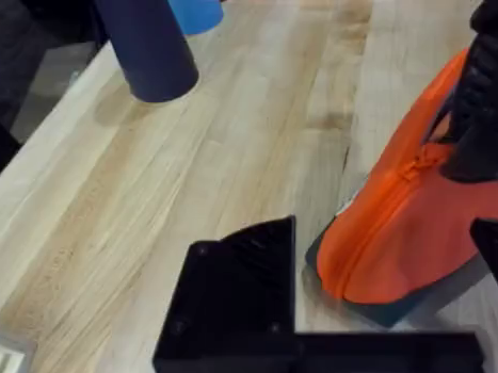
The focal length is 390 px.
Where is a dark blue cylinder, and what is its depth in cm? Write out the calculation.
Location: (154, 53)
Edges: (117, 56), (180, 31)
Apparent size = √((180 − 117)² + (56 − 31)²) = 68 px
Actual size ≈ 6.4 cm
Distance from the camera = focal length × actual size ÷ apparent size = 390 × 6.4 ÷ 68 = 36.7 cm
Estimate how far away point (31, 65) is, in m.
1.78
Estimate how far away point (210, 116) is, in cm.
39.0
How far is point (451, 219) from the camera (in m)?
0.22
